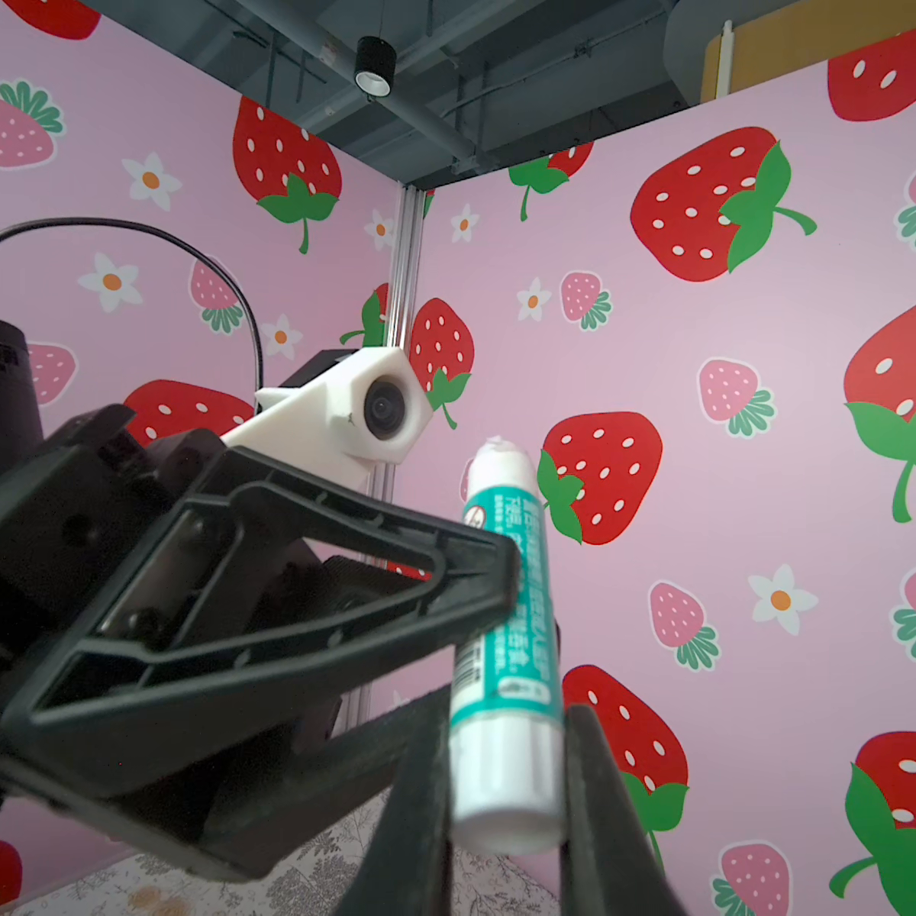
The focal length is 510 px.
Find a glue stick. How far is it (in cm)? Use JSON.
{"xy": [505, 739], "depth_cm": 7.6}
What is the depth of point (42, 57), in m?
0.554
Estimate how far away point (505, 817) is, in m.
0.071
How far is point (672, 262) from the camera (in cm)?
61.8
